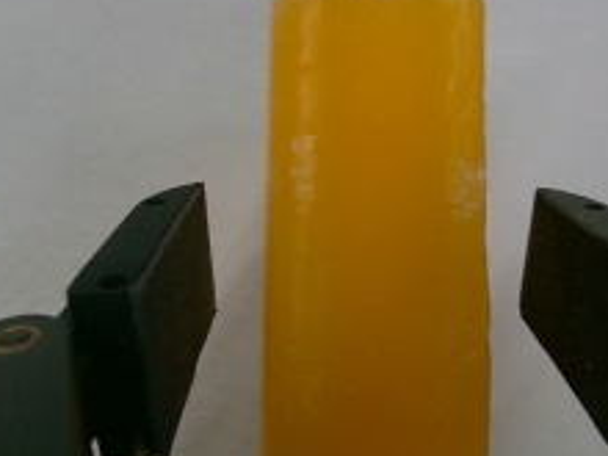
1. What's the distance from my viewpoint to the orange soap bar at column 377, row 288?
8.9 cm
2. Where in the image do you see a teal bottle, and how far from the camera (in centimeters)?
not in view
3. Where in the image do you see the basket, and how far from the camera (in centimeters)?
not found
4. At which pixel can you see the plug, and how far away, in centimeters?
not in the image
